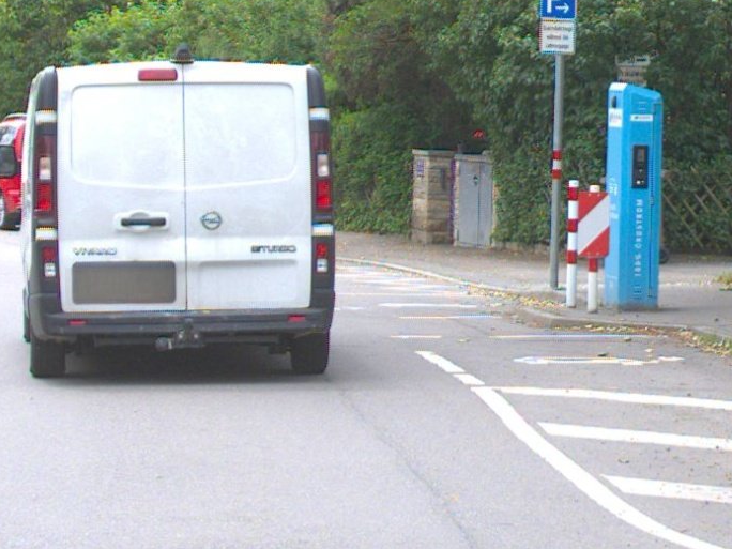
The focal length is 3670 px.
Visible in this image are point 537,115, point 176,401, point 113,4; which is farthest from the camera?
point 113,4

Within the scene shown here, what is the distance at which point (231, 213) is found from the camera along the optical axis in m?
21.4

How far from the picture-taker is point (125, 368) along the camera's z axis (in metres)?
23.4

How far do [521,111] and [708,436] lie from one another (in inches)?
993

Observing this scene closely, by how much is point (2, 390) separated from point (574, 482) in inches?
235

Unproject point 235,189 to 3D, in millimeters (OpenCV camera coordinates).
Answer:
(-758, -493, 21442)

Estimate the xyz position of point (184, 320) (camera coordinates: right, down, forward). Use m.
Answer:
(-1.05, 0.27, 21.39)

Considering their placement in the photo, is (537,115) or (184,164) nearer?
(184,164)

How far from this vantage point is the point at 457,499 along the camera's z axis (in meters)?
15.7

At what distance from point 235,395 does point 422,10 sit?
80.4 feet

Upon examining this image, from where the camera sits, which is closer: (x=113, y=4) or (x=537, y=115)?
(x=537, y=115)

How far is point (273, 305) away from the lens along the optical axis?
21498 mm

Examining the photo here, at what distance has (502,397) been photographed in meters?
21.4

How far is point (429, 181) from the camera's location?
1919 inches

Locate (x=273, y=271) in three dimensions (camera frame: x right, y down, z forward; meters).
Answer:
(-0.54, -0.02, 21.42)

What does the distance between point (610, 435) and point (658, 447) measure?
26.0 inches

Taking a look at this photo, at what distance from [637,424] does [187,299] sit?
3.15 meters

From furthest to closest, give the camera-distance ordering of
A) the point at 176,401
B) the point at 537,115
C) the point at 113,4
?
the point at 113,4
the point at 537,115
the point at 176,401

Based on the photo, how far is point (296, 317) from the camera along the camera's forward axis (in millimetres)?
21454

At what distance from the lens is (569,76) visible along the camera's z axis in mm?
42428

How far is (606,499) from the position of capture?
51.6ft

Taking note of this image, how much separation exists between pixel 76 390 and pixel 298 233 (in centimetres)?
158

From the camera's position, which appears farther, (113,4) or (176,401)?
(113,4)
